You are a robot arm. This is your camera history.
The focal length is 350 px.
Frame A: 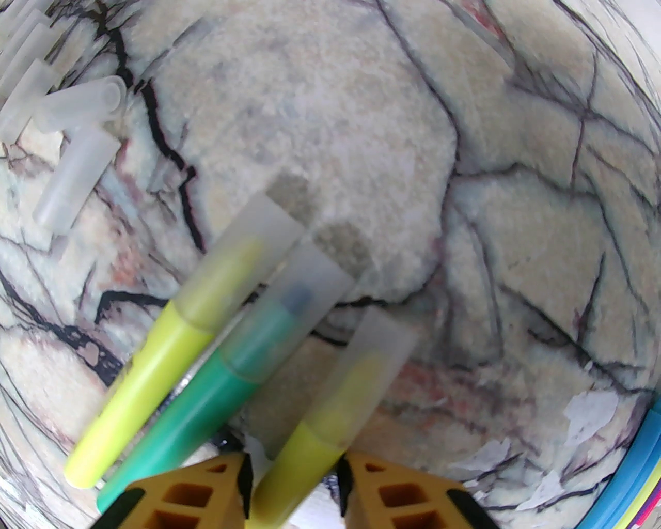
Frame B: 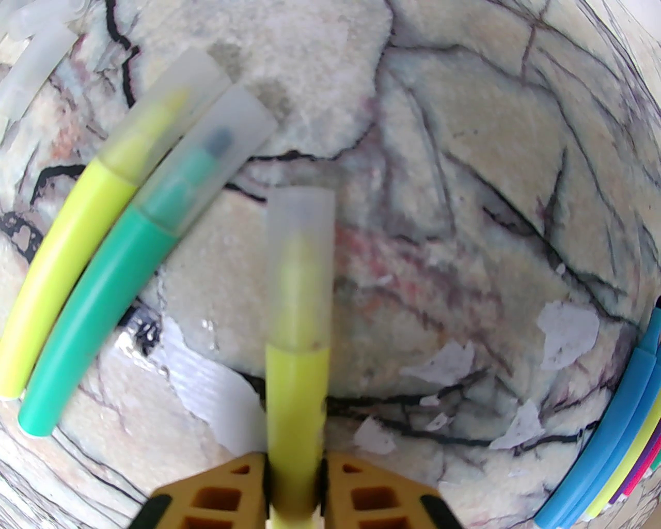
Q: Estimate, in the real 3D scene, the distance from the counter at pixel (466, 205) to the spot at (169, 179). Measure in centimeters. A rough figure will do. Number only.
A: 7
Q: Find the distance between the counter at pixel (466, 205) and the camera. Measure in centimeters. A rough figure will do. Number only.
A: 8
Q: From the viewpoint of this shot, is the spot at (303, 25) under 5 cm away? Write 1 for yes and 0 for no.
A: 0
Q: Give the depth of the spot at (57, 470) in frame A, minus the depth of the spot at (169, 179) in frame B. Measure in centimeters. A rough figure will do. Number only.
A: 4
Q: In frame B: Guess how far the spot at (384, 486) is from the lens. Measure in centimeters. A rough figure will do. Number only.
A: 6
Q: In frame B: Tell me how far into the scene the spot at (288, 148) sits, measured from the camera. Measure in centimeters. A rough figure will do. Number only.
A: 8
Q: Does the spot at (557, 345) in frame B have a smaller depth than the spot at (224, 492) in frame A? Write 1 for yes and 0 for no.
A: 0
